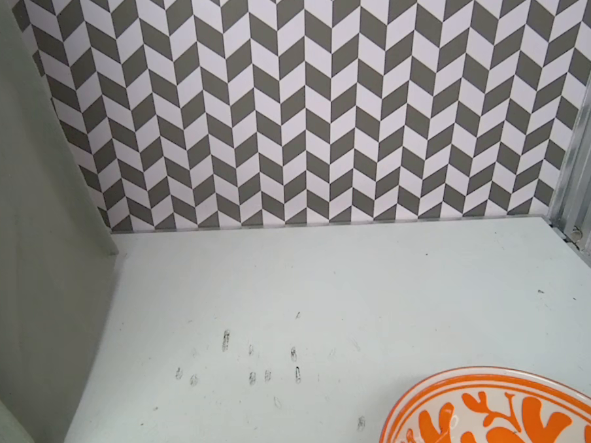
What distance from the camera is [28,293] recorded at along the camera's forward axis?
24.3 cm

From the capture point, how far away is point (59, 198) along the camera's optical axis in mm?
311

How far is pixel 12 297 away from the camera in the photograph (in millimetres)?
225

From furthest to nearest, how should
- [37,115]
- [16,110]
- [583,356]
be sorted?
[583,356] > [37,115] > [16,110]

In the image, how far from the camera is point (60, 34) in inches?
16.26

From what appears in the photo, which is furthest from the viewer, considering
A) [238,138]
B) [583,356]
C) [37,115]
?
[238,138]

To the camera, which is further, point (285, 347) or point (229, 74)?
point (229, 74)

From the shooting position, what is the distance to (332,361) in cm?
31.9

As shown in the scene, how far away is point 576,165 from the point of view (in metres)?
0.507

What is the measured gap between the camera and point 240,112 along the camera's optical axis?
46.1 cm

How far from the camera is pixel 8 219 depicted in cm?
23.7

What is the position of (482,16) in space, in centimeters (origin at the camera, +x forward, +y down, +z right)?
(44.2, -17.6, 17.0)

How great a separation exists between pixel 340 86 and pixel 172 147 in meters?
0.184

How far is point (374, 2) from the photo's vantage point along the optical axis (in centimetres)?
42.8

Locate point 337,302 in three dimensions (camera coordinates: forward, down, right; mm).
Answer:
(379, 67, 34)

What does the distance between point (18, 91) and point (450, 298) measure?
1.185ft

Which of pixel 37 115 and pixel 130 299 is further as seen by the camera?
pixel 130 299

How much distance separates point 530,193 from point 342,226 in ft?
0.692

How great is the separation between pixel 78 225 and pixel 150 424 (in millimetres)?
164

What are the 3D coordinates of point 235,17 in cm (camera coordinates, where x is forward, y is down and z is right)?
(42.2, -17.6, -5.8)

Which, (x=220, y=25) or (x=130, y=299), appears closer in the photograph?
(x=130, y=299)

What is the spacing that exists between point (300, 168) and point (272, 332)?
202 millimetres

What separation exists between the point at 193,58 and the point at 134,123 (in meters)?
0.089
